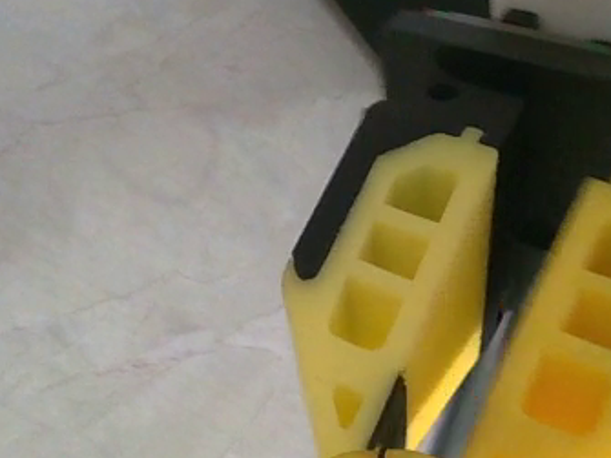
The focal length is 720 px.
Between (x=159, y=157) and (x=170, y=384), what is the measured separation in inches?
4.41

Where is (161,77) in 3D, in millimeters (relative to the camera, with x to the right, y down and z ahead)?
(-74, -78, 378)

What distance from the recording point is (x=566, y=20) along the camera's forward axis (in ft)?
0.47

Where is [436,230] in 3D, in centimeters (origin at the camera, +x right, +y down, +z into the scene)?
(2.2, 0.0, 11.6)

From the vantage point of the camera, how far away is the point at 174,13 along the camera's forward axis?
1.343 feet

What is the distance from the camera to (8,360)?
0.26m

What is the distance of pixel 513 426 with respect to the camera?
3.83 inches

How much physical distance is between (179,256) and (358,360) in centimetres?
23.0

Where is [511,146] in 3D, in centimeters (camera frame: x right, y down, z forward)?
(3.8, -1.5, 12.8)

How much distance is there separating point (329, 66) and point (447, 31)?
1.210ft

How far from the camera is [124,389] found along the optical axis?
0.921 feet

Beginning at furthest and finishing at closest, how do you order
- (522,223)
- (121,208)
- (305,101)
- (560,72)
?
(305,101)
(121,208)
(522,223)
(560,72)

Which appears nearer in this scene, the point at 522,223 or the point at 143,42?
the point at 522,223

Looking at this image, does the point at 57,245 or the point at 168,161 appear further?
the point at 168,161

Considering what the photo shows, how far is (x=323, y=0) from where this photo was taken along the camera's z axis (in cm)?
53.7

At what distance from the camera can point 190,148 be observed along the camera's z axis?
36.7 cm

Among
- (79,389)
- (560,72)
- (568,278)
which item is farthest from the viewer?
(79,389)

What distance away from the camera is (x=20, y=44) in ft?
1.07

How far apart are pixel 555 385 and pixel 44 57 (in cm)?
29.4

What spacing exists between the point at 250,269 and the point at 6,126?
4.91 inches

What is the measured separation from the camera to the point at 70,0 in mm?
360

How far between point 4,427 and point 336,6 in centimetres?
40.1
